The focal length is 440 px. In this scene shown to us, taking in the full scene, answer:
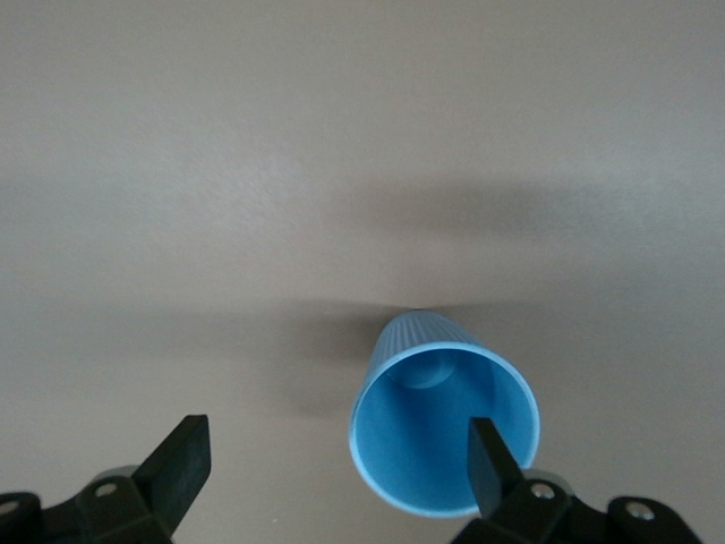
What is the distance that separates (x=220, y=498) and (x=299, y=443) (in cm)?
6.9

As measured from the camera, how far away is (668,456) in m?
0.293

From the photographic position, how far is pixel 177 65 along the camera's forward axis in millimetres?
249

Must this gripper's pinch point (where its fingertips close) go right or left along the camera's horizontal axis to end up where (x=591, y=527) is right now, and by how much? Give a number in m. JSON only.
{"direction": "right", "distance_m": 0.061}

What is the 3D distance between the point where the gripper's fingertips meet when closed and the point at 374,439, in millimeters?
43

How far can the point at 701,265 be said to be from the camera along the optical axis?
270mm

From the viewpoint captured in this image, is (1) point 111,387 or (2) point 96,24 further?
(1) point 111,387

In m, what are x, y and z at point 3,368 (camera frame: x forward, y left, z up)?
(0.281, 0.234, -0.059)

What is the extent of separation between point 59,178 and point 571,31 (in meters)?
0.311

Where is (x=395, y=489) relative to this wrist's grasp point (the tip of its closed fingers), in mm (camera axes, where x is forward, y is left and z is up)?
(20, -23, -27)

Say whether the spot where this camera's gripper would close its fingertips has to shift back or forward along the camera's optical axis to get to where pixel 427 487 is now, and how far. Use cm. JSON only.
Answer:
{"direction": "forward", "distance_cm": 2.8}

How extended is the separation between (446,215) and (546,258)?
0.222 ft

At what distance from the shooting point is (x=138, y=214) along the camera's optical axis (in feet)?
0.867

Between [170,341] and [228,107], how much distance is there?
0.149 metres

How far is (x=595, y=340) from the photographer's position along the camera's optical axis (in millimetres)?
278

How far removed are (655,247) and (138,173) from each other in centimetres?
31.7

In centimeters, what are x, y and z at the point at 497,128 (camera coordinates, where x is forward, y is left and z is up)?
(25.6, -7.7, 8.7)

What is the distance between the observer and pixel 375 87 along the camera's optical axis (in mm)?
252

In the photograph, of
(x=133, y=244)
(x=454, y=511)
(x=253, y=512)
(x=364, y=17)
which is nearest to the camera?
(x=454, y=511)

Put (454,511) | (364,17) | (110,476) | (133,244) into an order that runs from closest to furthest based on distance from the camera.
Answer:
(110,476) → (454,511) → (364,17) → (133,244)

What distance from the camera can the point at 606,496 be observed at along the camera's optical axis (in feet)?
0.977

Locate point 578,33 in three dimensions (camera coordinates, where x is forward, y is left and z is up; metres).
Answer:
(0.247, -0.120, 0.138)

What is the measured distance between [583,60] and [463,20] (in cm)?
7.3

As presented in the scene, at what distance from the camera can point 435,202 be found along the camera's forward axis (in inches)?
10.37

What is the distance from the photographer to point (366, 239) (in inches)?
10.52

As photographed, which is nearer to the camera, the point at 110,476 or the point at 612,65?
the point at 110,476
